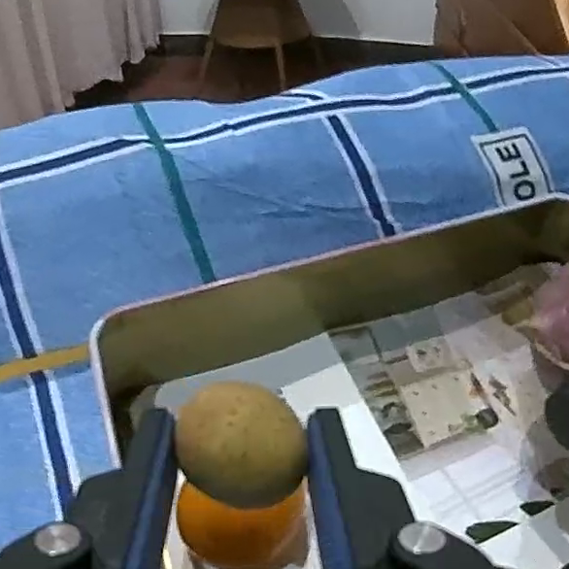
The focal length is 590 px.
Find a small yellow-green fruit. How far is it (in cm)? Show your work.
Location: (238, 435)
Edges: (175, 445), (305, 445)
Apparent span = 305 − 175 = 130 px
True span ≈ 2.5 cm
Depth = focal length × true span ÷ apparent span = 590 × 2.5 ÷ 130 = 11.3 cm
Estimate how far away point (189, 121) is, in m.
0.25
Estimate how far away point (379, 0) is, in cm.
213.6
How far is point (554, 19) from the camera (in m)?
0.90
